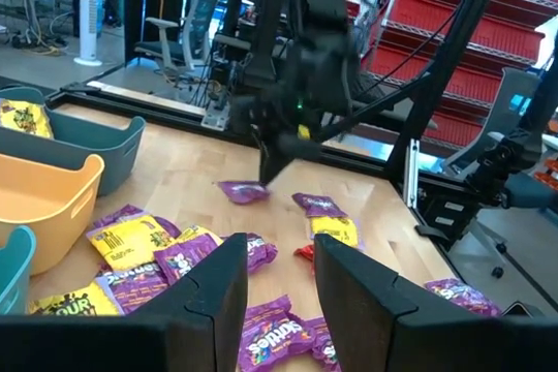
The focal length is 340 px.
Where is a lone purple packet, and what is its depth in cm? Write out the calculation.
Pixel: (244, 191)
Endpoints: (223, 193), (269, 193)
Size in pixels = 269 - 223 = 46 px
Physical size ≈ 8.1 cm
Distance from the camera = focal length · physical size / size in pixels = 340 · 8.1 / 46 = 59.9 cm
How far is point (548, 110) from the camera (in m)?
0.68
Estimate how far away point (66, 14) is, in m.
4.34
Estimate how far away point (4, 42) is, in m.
3.57
